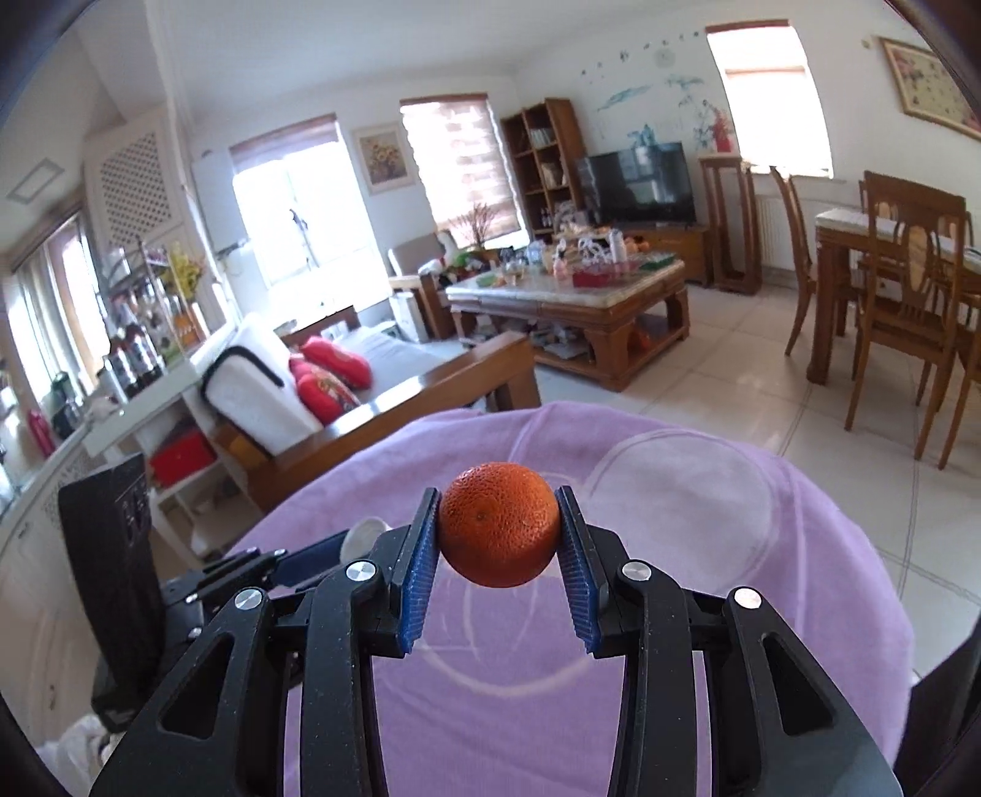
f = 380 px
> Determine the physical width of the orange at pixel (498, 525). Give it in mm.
Maybe 36mm.
